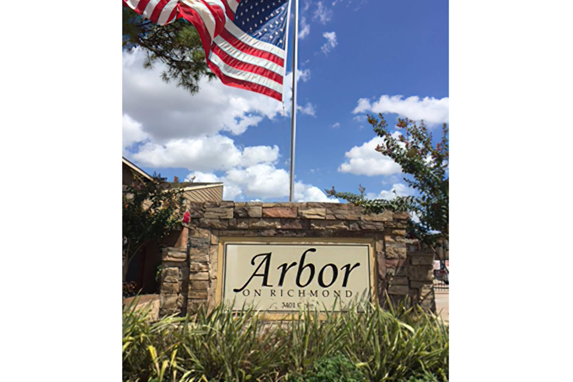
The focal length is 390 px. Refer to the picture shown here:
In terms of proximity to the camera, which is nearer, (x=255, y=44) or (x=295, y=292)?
(x=295, y=292)

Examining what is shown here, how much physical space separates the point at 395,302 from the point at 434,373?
973 mm

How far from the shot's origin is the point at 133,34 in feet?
16.4

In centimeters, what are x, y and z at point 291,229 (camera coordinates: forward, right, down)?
(397, 5, 39)

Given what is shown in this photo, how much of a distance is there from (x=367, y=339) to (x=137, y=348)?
5.80 feet

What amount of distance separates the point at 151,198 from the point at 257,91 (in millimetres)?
4636

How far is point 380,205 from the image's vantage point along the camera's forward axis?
4779 millimetres

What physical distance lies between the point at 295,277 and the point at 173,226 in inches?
216

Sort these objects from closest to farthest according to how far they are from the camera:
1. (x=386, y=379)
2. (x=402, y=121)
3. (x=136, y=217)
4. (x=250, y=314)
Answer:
(x=386, y=379)
(x=250, y=314)
(x=402, y=121)
(x=136, y=217)

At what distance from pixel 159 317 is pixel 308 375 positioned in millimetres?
1975

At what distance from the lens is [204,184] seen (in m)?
11.9

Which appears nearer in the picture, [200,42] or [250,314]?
[250,314]

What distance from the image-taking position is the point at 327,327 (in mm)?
3141

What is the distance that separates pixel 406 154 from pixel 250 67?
2.10m

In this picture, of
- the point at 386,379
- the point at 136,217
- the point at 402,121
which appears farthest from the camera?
the point at 136,217

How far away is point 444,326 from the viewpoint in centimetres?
329

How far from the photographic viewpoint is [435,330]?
3.20m

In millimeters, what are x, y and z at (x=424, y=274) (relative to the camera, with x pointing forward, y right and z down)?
(3936, 1401, 850)

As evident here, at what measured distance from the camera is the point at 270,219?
3986 millimetres

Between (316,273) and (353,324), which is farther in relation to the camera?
(316,273)

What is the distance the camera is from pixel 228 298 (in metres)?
3.83

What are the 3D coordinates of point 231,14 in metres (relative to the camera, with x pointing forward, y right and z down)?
(4.65, -0.66, -2.14)

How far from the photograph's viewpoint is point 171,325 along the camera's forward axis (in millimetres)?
3156
